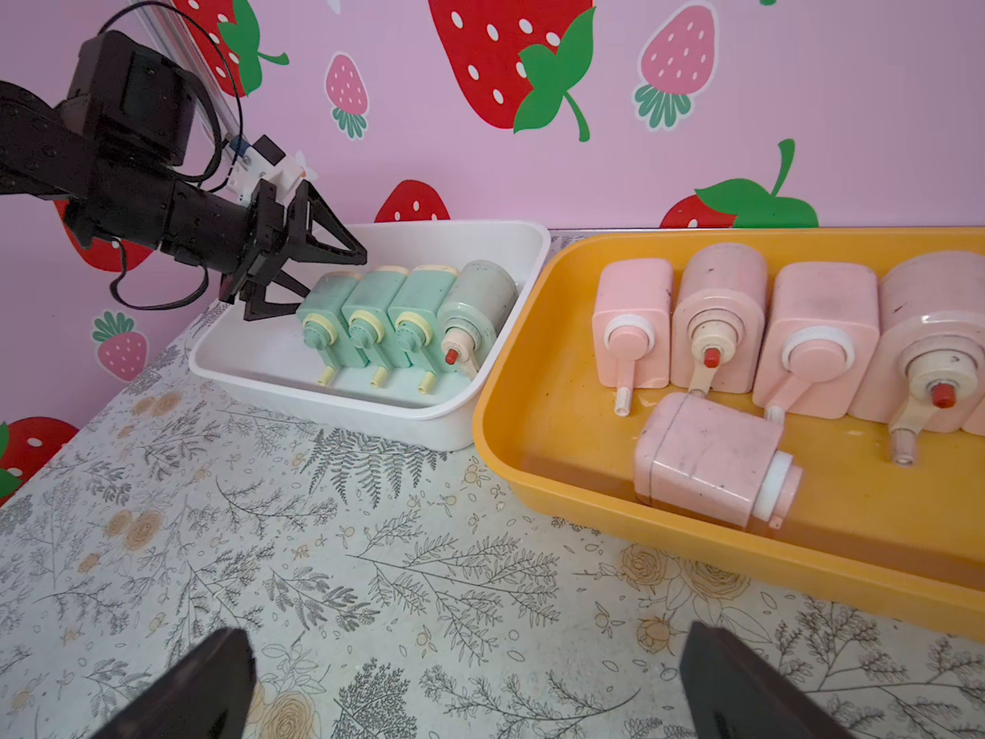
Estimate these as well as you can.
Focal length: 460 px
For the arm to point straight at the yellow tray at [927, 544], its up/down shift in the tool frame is 3.7 inches down.
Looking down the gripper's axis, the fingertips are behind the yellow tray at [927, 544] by 5.3 inches.
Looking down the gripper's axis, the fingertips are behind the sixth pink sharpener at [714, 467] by 5.3 inches.
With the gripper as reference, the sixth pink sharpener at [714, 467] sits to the right.
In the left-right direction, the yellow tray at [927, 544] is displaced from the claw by 10.2 inches to the right.
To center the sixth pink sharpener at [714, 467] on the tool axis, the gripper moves 5.0 inches to the right and 1.8 inches down.
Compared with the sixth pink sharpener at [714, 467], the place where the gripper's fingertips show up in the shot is lower.
